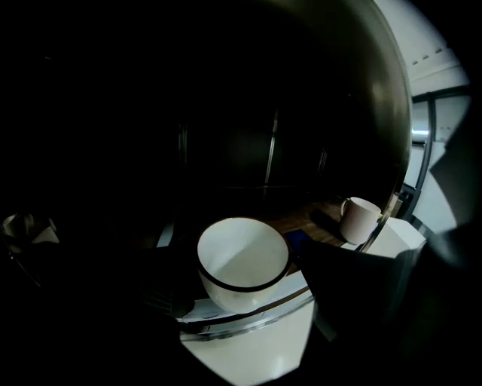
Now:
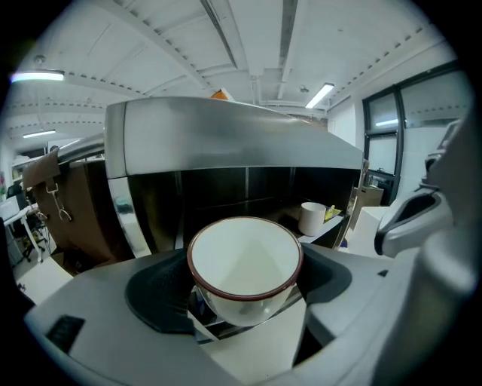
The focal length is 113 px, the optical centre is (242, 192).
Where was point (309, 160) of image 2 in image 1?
out of view
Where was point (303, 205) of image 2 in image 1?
[351, 200]
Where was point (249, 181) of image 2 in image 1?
[273, 162]
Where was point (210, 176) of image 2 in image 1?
[225, 148]
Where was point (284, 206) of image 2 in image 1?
[313, 200]
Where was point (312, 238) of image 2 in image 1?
[355, 246]
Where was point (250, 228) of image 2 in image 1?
moved
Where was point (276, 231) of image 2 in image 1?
moved
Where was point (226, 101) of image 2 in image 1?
out of view
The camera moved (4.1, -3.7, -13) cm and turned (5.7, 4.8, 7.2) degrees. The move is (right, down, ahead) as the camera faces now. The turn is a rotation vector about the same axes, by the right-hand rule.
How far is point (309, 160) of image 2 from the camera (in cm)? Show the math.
Match in image 1: out of view, so can't triangulate
Depth ~ 18.1 cm
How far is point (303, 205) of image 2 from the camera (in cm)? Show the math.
Match in image 1: (351, 200)
Lens distortion: too large to triangulate
Depth ~ 36.4 cm
